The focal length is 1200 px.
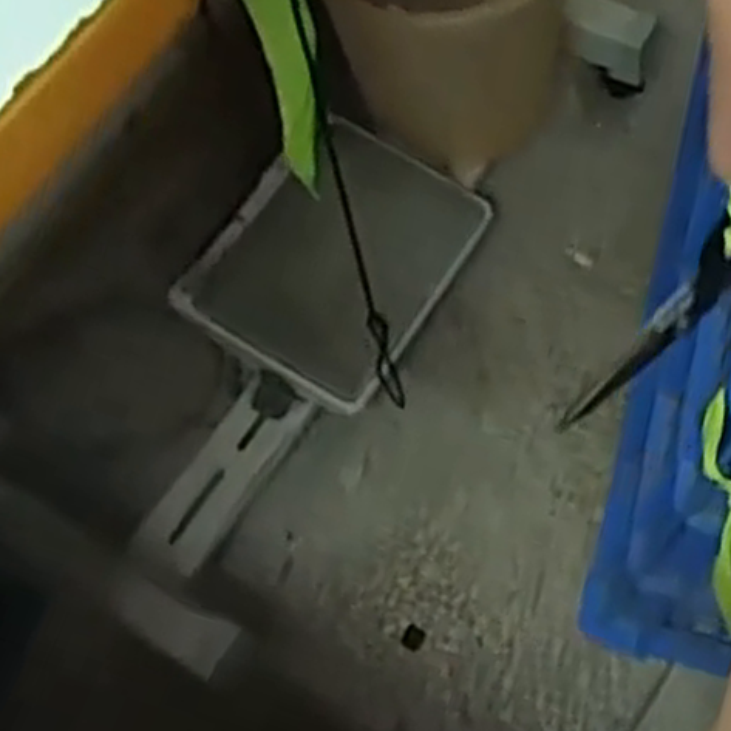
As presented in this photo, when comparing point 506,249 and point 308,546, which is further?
point 506,249

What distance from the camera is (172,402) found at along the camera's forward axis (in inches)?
51.01

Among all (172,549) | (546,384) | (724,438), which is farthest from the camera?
(546,384)

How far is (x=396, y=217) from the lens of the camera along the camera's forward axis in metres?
1.209

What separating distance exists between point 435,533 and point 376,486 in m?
0.076

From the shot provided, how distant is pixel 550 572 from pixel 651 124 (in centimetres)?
53.9

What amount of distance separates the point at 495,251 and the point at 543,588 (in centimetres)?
36.6

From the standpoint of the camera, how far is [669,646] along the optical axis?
0.958 metres

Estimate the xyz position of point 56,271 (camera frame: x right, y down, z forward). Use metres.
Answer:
(-0.312, -0.096, 1.260)

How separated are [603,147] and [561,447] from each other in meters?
0.328

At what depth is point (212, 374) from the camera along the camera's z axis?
4.312 ft

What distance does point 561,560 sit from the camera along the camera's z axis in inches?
43.31

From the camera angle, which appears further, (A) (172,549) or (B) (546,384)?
(B) (546,384)

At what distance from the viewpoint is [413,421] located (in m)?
1.213

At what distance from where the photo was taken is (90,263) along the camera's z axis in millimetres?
1276

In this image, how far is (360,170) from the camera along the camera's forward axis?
119.7cm

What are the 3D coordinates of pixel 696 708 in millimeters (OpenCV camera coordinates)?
(268, 278, 954)

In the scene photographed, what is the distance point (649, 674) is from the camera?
1.052 m

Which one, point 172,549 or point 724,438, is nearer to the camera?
point 724,438

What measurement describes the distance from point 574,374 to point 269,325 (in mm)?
335

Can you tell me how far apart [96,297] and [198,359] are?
0.122 m

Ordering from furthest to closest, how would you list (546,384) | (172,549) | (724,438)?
1. (546,384)
2. (172,549)
3. (724,438)

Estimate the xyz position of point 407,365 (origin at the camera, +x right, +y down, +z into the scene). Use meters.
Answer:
(0.043, 0.000, 1.232)
